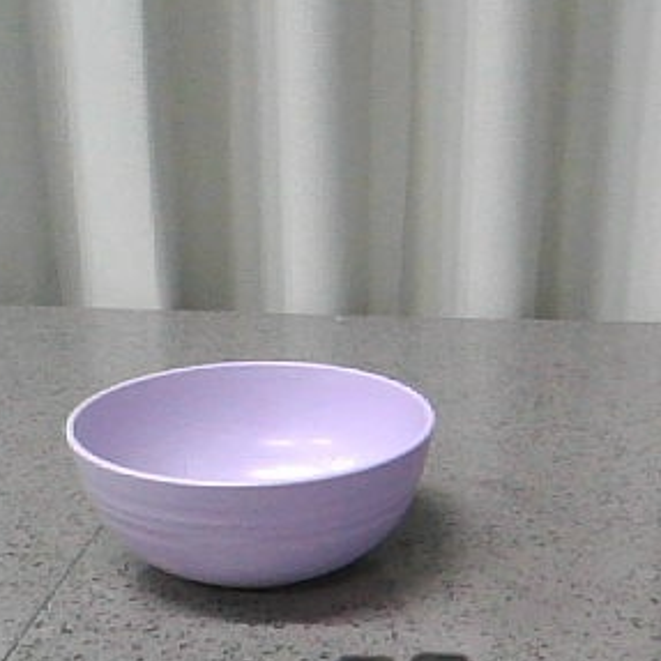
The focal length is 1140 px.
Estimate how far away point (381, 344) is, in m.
0.723
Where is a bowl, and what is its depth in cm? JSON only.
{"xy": [213, 503], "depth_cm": 35.8}
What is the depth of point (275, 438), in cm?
47.5
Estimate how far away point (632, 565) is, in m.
0.434
